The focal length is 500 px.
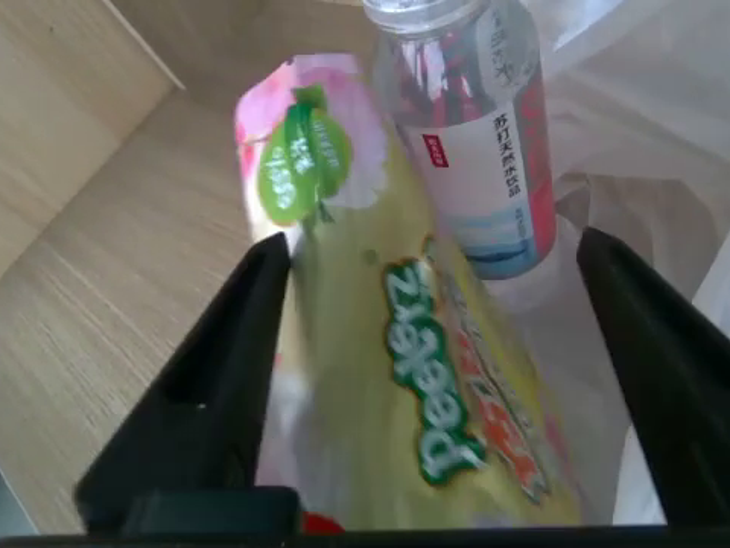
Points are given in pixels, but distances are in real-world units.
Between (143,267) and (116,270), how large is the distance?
0.095 ft

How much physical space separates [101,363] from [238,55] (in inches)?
12.89

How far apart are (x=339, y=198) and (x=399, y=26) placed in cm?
5.2

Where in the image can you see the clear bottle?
(478, 137)

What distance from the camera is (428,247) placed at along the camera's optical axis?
128 mm

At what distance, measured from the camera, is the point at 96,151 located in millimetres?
491

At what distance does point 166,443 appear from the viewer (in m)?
0.07

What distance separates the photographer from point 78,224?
469 millimetres

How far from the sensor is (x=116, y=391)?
354 millimetres

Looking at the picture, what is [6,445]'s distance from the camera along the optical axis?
367mm

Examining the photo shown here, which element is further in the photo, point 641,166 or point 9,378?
point 9,378

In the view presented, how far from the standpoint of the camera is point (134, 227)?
43.6 centimetres

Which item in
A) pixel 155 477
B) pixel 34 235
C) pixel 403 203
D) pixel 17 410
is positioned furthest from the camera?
pixel 34 235

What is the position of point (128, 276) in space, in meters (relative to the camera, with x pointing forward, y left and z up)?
(0.409, 0.192, -0.002)

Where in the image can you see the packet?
(409,366)

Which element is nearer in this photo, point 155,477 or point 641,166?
point 155,477

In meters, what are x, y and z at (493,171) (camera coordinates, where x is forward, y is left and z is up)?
(0.178, -0.047, 0.038)

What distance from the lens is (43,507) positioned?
0.33m

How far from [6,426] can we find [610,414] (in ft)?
1.35
